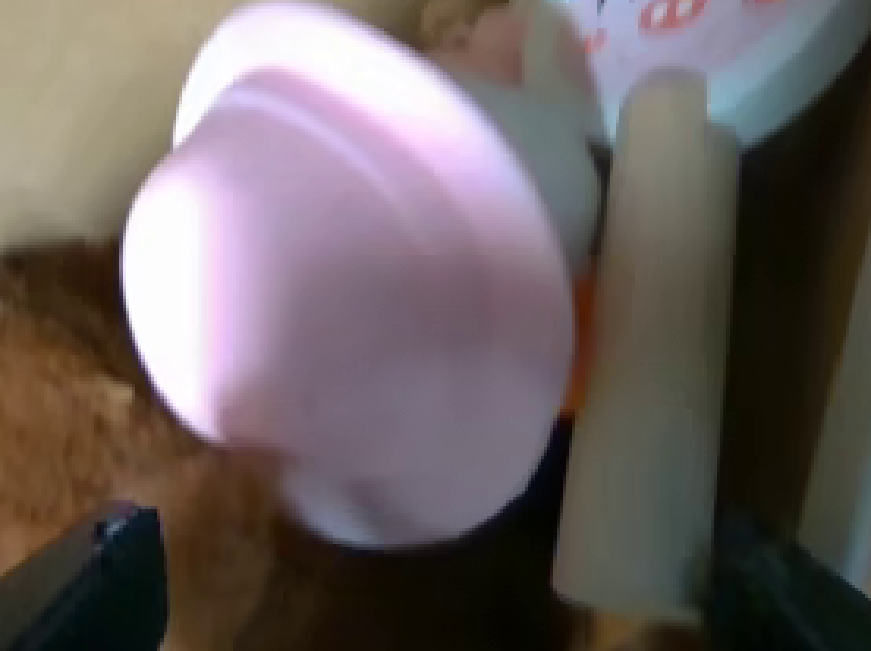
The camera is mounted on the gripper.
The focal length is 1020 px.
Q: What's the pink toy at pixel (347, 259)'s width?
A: 2.0 inches
